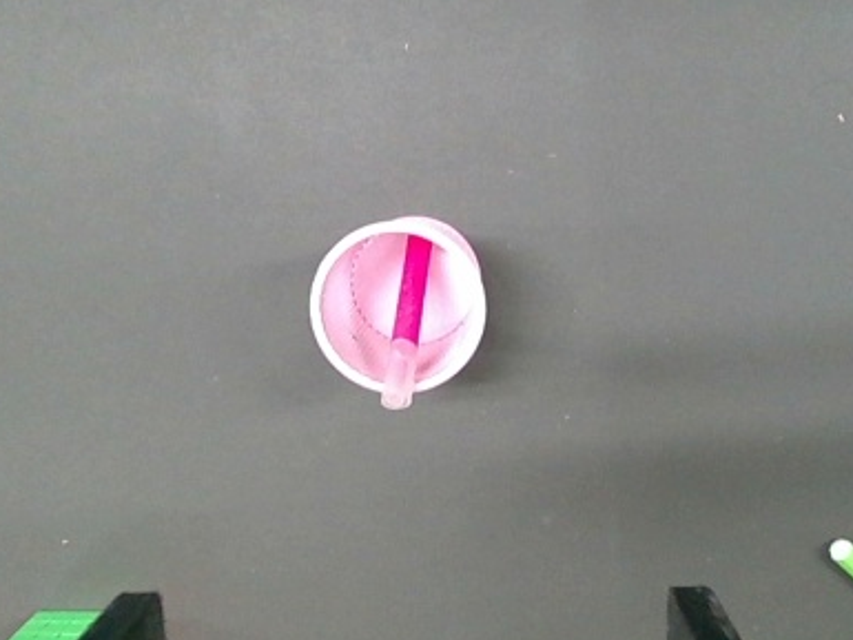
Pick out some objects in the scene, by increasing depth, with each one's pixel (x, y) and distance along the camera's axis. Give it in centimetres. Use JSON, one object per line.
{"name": "pink marker", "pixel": [399, 384], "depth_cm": 44.2}
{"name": "pink cup", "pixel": [355, 291], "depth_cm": 52.4}

